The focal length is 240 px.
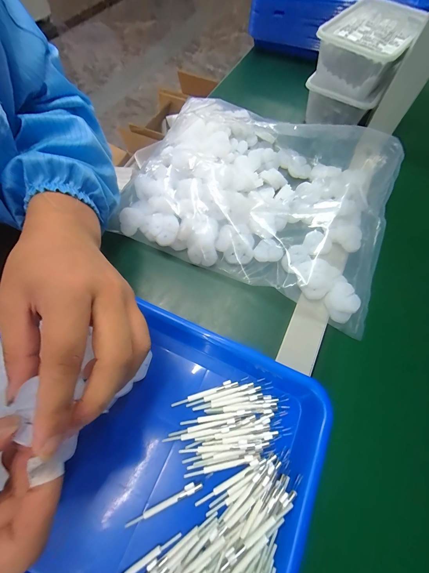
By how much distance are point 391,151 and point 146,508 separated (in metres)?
0.516

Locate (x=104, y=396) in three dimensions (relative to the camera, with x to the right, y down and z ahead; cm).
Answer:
(-6.7, 6.6, 14.9)

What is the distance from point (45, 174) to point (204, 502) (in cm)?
31.5

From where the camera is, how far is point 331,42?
1.132 ft

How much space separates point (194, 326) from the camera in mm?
257

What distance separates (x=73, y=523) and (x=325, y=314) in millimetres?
319

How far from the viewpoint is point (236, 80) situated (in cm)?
60.0

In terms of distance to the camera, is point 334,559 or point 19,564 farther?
point 334,559

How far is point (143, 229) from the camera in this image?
33.0 cm

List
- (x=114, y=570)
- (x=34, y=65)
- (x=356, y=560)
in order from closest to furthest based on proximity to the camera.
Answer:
(x=114, y=570) < (x=34, y=65) < (x=356, y=560)

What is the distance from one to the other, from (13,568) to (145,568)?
13.0cm

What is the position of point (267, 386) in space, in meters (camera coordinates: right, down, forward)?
(0.055, 0.103, 0.253)

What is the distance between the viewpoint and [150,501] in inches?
8.42

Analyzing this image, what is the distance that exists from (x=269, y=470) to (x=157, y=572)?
0.373 ft

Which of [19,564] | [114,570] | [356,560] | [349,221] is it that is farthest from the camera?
[356,560]

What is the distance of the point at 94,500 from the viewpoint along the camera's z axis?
8.57 inches

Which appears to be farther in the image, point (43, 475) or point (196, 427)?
point (196, 427)

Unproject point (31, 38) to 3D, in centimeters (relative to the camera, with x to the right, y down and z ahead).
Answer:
(-16.9, -22.9, 22.7)

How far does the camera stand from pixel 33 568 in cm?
19.6

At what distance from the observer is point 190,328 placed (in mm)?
258

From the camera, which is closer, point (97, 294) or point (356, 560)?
point (97, 294)

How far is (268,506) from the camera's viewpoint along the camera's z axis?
200 mm
